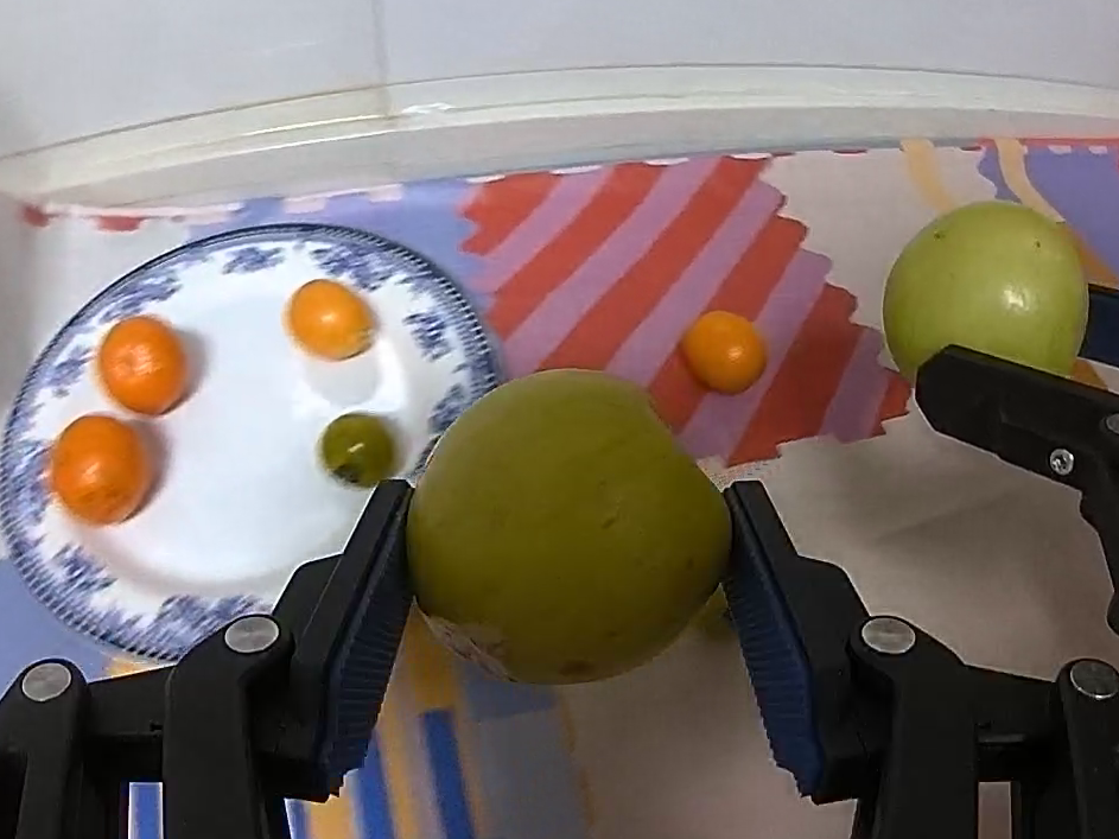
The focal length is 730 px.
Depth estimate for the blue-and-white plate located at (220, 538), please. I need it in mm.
231 mm, roughly.
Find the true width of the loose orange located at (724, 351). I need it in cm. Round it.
Roughly 3 cm.
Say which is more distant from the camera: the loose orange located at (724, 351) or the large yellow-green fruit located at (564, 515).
I'd go with the loose orange.
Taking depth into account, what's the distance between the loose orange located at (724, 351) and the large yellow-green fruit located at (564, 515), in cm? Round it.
Somewhere around 20 cm.
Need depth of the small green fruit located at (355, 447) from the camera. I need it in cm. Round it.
Maybe 24 cm.
